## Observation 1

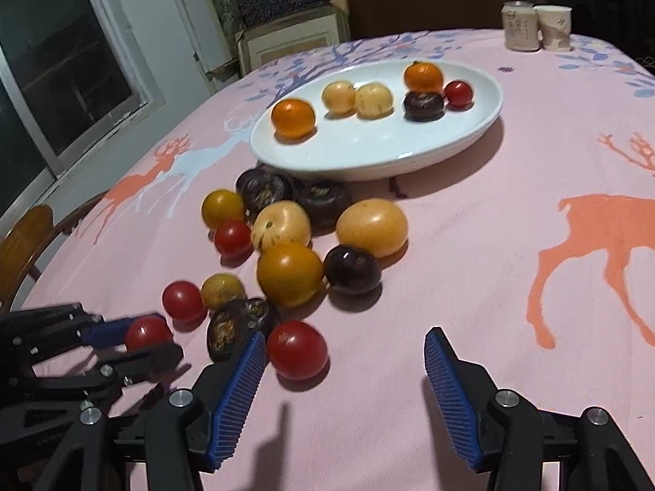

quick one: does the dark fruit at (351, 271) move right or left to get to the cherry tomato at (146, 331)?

Left.

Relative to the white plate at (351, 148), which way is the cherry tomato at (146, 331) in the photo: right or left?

Left.

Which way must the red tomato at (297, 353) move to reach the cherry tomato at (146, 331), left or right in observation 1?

Left.

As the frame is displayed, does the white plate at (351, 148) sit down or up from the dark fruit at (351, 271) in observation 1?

Up.

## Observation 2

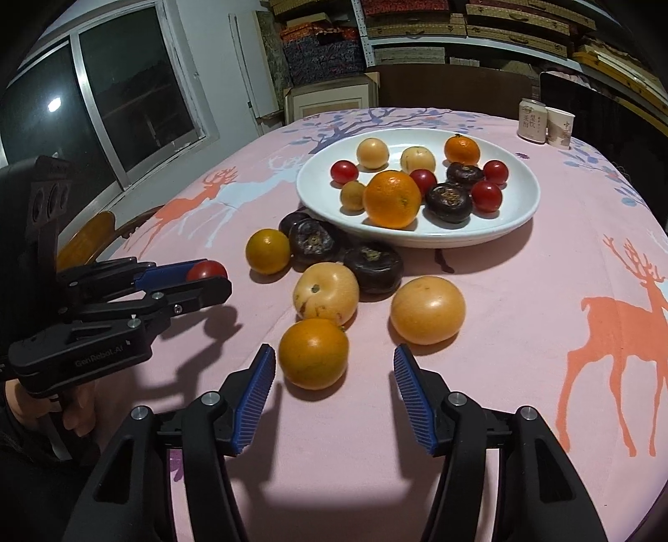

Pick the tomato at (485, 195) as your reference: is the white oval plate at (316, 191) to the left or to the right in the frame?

Left.

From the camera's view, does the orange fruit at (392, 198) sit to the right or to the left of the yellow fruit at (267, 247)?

Right.

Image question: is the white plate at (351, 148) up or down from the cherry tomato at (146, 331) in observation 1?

Up.

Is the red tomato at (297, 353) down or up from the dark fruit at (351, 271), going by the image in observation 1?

Down.

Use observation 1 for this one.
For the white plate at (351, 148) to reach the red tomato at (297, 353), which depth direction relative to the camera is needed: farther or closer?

Closer.

